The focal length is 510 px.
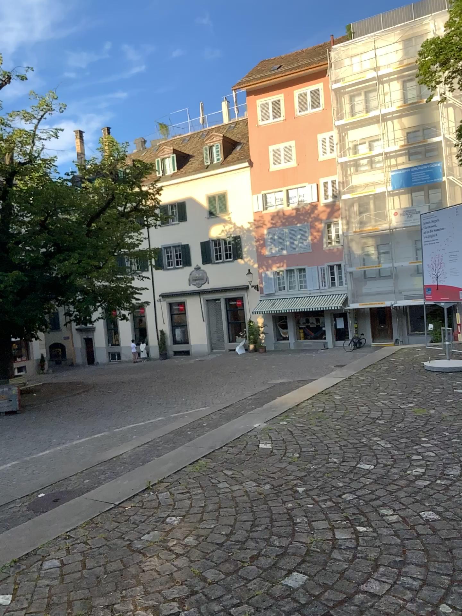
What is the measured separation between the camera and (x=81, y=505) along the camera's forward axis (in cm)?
324

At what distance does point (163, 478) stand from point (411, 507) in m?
1.69

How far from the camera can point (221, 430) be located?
488cm

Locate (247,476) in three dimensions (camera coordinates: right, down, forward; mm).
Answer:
(125, 1224, 3600)

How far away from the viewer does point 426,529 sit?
266 centimetres

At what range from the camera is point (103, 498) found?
334cm

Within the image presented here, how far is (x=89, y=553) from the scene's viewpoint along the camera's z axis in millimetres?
2656

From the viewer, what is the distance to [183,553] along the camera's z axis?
8.52ft

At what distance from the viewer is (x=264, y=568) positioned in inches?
94.7

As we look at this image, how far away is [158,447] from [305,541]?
2.24 meters

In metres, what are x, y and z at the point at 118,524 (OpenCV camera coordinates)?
(-0.65, 1.29, 2.97)

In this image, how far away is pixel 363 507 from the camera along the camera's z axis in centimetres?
295

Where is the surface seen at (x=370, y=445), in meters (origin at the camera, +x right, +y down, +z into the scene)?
(1.12, 1.15, 4.10)

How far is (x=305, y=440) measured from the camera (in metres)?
4.38
